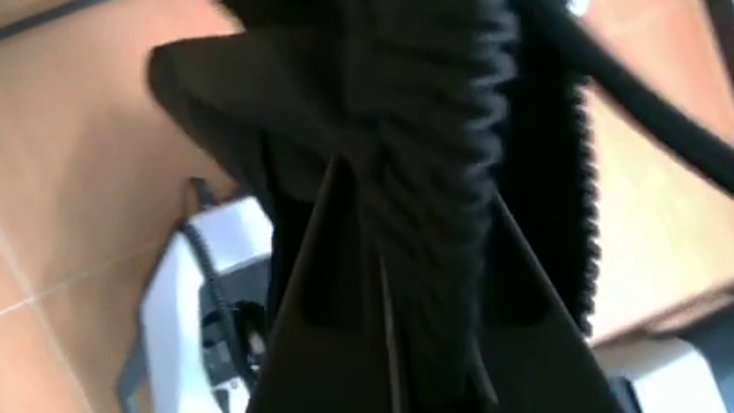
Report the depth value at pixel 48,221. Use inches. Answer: 43.4 inches
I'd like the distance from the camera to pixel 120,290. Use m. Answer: 1.139 meters
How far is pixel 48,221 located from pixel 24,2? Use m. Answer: 0.405 meters
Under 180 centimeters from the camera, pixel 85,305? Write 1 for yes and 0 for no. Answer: 1
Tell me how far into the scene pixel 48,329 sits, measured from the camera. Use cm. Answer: 110.7 centimeters
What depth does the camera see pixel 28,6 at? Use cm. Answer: 106.6 centimeters
